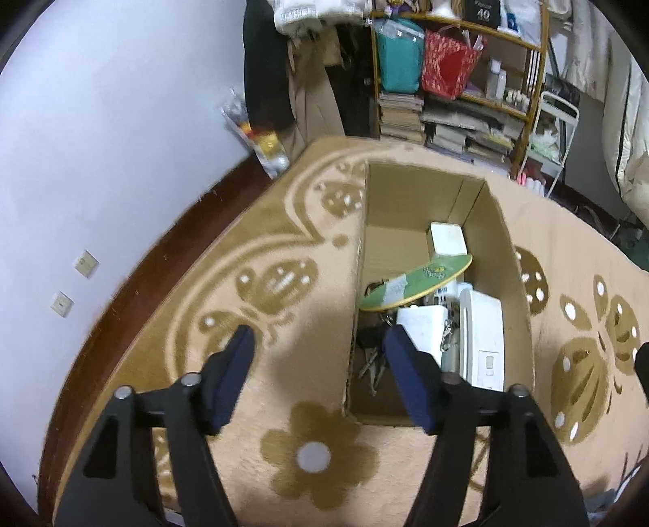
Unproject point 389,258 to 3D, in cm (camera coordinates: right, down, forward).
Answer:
(8.8, -0.8, 31.2)

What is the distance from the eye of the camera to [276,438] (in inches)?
8.35

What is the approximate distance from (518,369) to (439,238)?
0.191 metres

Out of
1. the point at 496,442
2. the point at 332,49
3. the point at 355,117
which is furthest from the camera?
the point at 355,117

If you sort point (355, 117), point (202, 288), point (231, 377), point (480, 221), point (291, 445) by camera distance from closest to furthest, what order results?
point (231, 377) < point (291, 445) < point (480, 221) < point (202, 288) < point (355, 117)

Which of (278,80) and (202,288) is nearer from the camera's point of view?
(202,288)

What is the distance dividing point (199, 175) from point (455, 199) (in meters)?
1.094

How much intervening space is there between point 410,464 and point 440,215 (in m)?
0.298

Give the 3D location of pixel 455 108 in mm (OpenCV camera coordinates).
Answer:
(592, -687, 827)

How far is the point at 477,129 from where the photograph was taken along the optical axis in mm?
804

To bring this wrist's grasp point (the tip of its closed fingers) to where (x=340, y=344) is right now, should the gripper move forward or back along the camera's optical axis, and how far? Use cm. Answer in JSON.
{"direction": "forward", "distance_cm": 13.6}

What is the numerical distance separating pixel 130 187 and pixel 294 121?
0.752m

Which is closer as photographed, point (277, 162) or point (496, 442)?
point (496, 442)

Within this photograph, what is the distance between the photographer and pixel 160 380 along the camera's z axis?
26.2cm

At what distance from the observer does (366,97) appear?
94.2 cm

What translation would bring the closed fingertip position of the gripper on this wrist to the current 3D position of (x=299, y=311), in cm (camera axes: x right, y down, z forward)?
(-2.5, 2.2, 16.8)

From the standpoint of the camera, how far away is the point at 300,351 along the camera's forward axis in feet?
0.883

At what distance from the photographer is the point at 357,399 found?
225 millimetres

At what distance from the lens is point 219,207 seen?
117.1cm

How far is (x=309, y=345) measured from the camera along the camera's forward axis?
0.891 ft

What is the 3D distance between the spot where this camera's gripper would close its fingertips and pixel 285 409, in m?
0.159

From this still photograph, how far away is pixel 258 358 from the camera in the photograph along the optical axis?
27.1 cm

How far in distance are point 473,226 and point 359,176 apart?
0.242 meters

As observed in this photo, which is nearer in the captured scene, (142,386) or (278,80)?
(142,386)

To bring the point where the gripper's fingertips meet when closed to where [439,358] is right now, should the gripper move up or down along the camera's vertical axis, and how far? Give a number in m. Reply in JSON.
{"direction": "down", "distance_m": 0.049}

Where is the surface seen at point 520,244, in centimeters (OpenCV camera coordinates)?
(31.4, -3.2, 30.2)

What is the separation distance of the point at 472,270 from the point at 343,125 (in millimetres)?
993
